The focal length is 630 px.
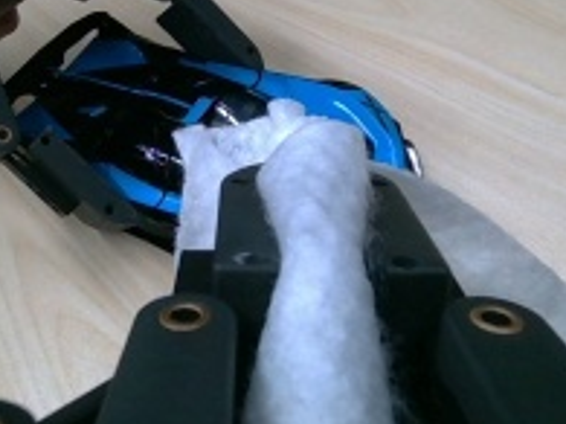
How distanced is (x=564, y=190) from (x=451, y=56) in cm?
6.8

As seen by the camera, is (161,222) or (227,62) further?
(227,62)

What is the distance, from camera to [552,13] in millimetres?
226

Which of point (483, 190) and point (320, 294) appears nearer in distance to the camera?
point (320, 294)

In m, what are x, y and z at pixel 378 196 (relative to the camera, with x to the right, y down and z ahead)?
(0.015, -0.003, 0.099)

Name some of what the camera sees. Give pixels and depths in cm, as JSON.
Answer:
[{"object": "car", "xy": [120, 106], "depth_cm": 20.4}, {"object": "rolled white wipe", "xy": [320, 300], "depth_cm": 7.7}]

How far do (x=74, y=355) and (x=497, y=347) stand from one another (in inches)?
5.80

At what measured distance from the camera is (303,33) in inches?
9.96

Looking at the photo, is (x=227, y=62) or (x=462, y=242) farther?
(x=227, y=62)

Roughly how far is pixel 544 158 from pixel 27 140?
0.500 ft

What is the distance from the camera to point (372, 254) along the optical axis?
0.085 metres

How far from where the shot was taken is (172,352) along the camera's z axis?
0.064 meters

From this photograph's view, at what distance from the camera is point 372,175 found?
112 millimetres

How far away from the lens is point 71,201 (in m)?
0.182

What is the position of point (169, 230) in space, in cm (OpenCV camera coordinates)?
(-3.4, 0.6, 19.0)

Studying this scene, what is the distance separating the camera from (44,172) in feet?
0.583

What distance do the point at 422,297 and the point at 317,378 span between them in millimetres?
18

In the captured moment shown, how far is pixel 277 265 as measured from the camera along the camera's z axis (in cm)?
8.0
